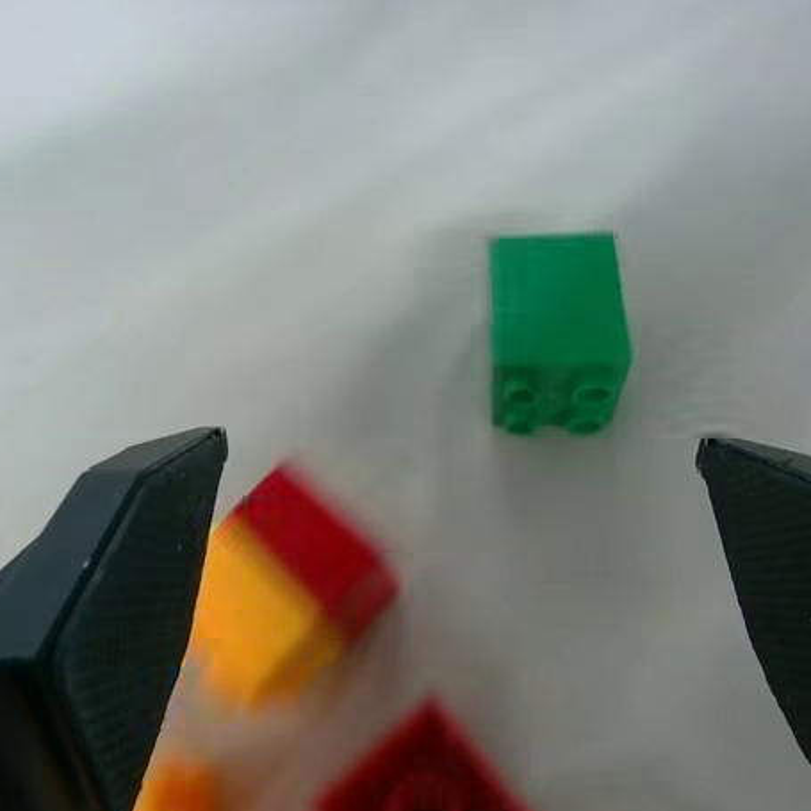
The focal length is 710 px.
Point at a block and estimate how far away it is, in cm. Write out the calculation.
Position in the image: (557, 327)
Edge pixels: (559, 236), (562, 429)
Size in the image = sqrt((562 - 559)**2 + (429 - 236)**2) = 193 px
Physical size ~ 5.0 cm
Depth = focal length * physical size / size in the image = 710 * 5.0 / 193 = 18.4 cm
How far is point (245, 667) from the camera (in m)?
0.133
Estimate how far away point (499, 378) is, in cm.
17.1
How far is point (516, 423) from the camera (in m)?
0.186
